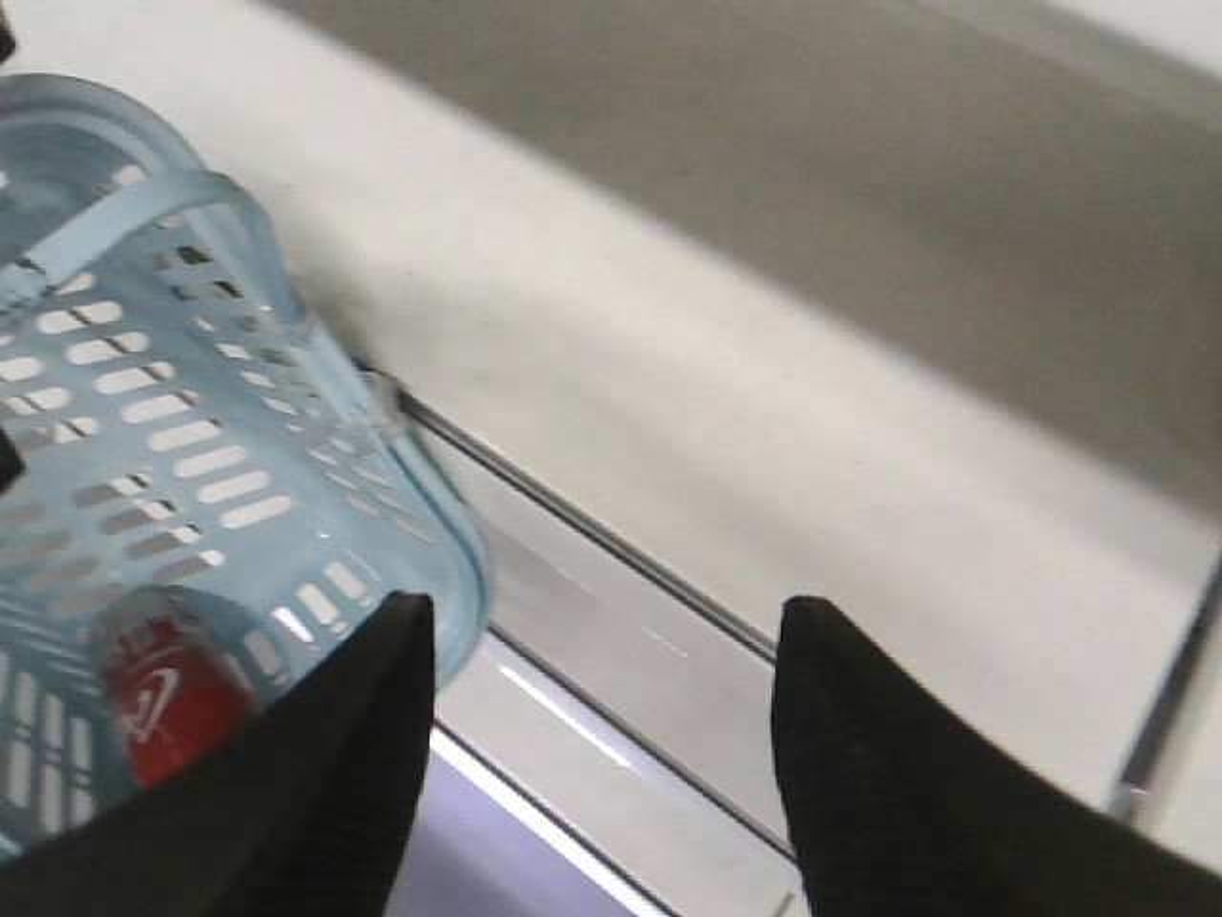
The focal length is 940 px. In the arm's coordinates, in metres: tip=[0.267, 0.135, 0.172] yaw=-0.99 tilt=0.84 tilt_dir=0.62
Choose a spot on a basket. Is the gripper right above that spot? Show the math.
Basket: pixel (201, 438)
Where the gripper would land: (621, 817)
Offset right in the picture ≈ -0.181 m
Offset up in the picture ≈ 0.154 m
Picture right, in the arm's axes = (cos(yaw), sin(yaw)) = (cos(-0.99), sin(-0.99)) = (0.549, -0.836)
Picture up, in the arm's axes = (-sin(yaw), cos(yaw)) = (0.836, 0.549)
Move = offset right × picture right + offset up × picture up = -0.181 × (0.549, -0.836) + 0.154 × (0.836, 0.549) = (0.029, 0.236) m
Goal = tip + move = (0.267, 0.135) + (0.029, 0.236) = (0.296, 0.371) m
Distance to move = √(0.029² + 0.236²) = 0.238 m
Lined up (within 0.02 m)? 0.238 ≥ 0.02, so no
